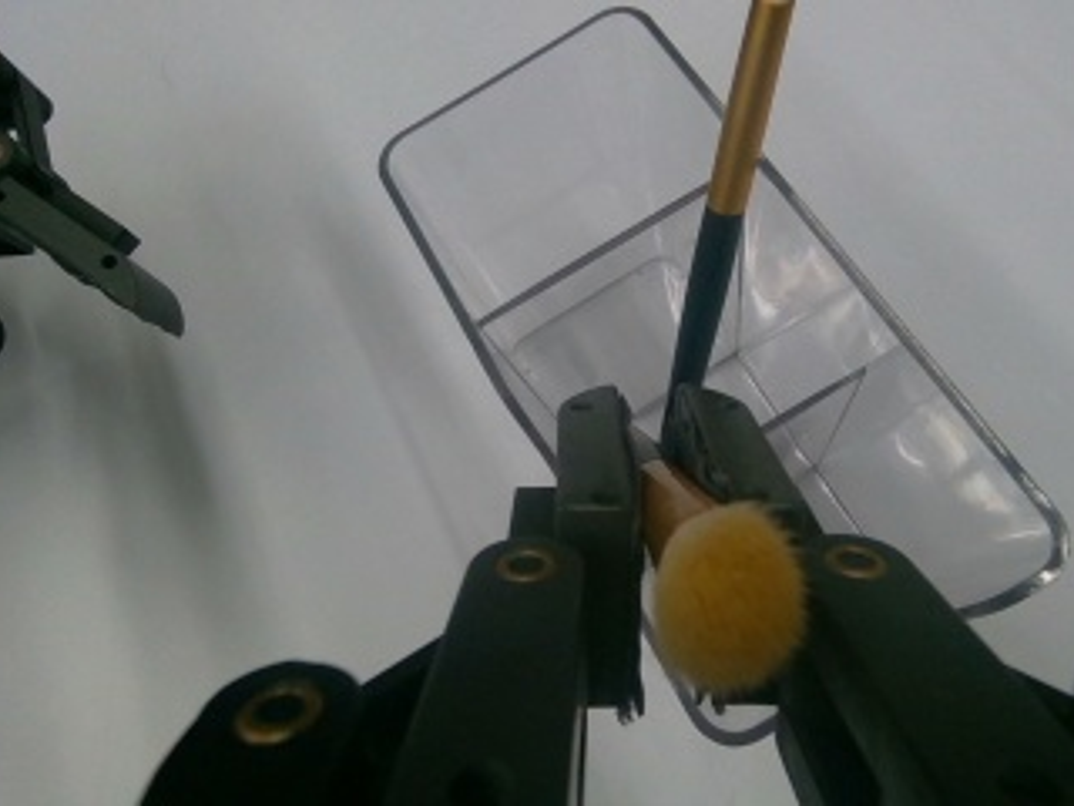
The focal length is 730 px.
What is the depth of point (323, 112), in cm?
28.7
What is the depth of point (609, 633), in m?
0.080
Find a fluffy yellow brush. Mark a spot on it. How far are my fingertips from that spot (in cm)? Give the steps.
Where the fingertips would meet: pixel (643, 446), depth ≈ 11.2 cm
Fluffy yellow brush: pixel (726, 596), depth ≈ 6.1 cm
Forward = object depth - fingertip depth = 6.1 - 11.2 = -5.1 cm
Right of the fingertips ≈ 0.3 cm
Down from the fingertips ≈ 1.0 cm
Straight-line distance = sqrt(forward^2 + right^2 + down^2) = sqrt((-5.1)^2 + 0.3^2 + 1.0^2) = 5.2 cm
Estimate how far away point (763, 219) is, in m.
0.140
